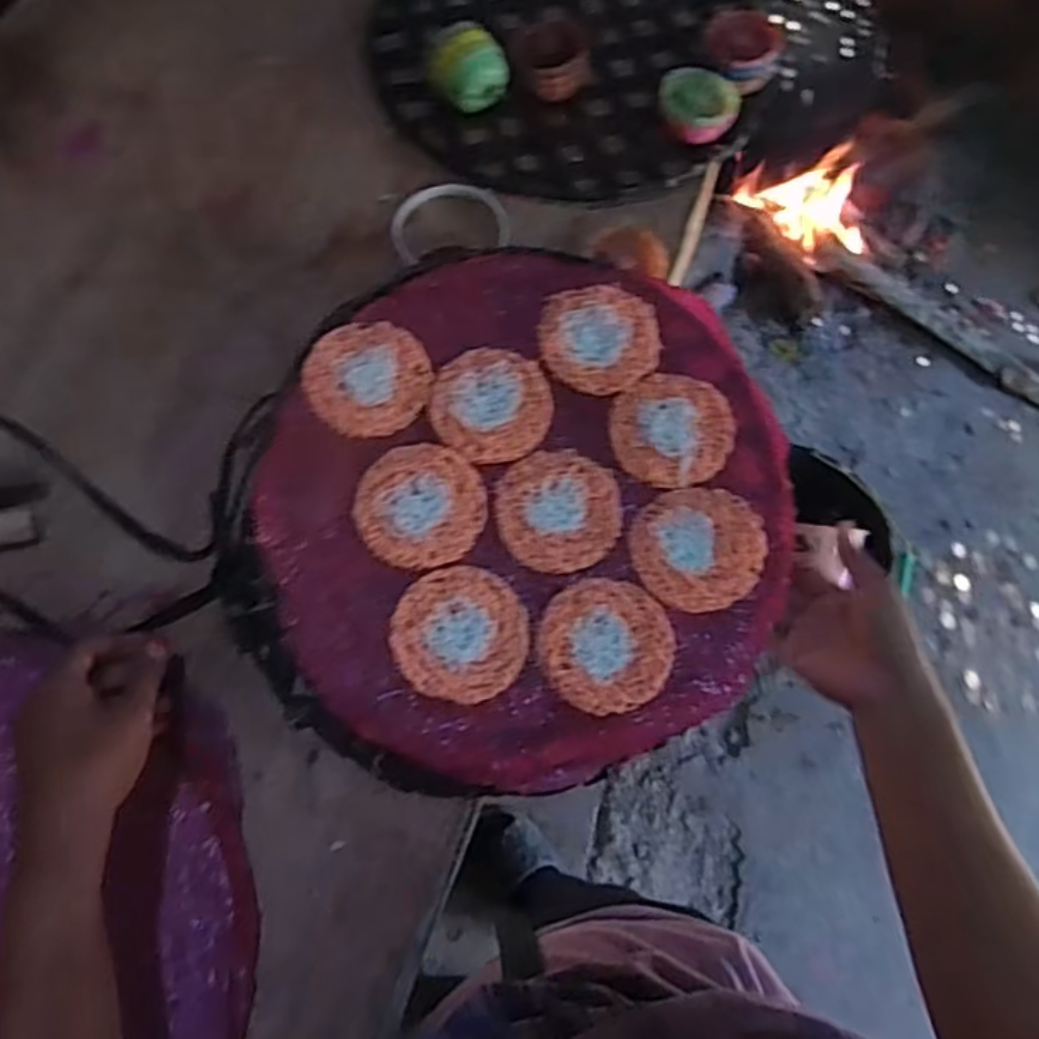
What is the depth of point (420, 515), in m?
0.519
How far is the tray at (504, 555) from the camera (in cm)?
53.8
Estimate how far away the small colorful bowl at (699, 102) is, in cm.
70.2
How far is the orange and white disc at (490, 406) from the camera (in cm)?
55.5
